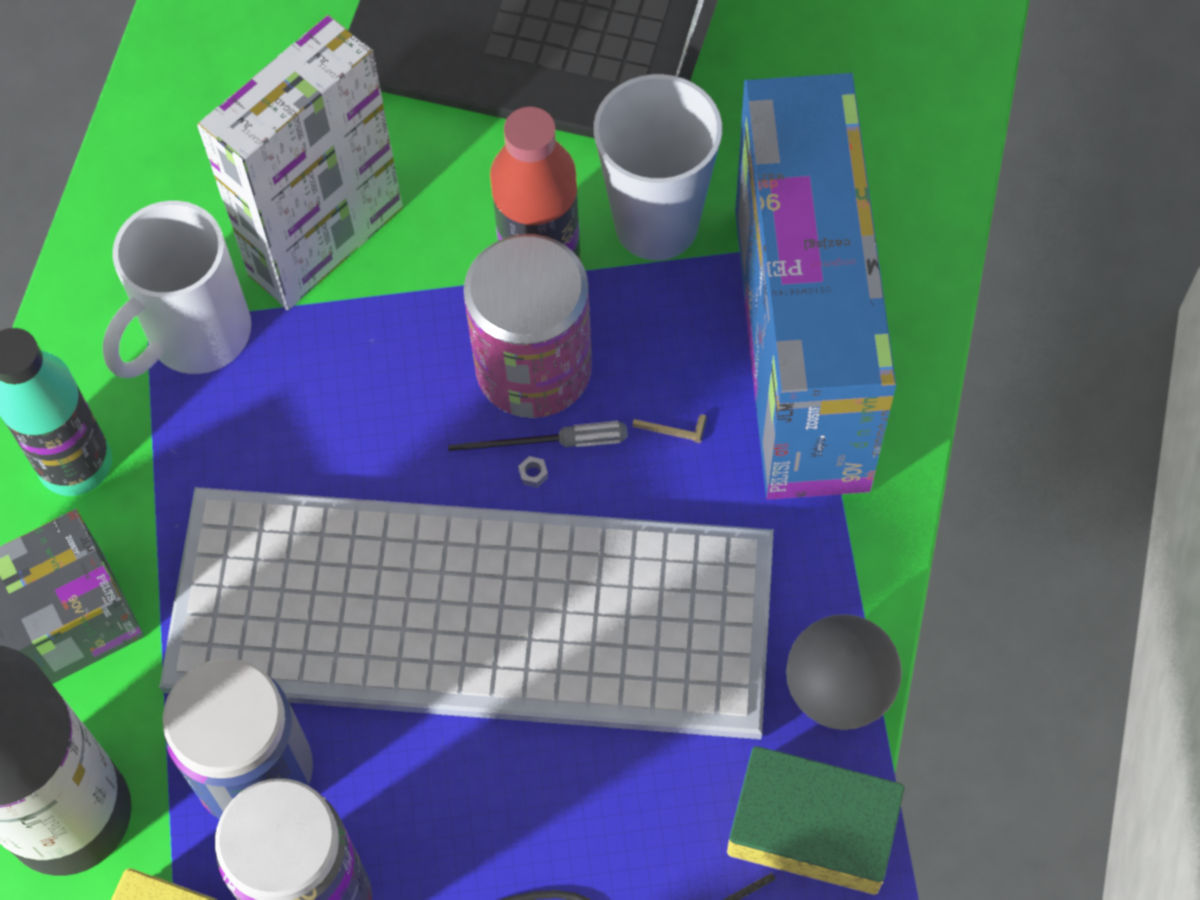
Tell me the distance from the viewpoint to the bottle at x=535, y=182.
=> 1.29 m
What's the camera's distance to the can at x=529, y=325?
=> 1.28 m
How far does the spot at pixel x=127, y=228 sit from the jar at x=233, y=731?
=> 0.33 m
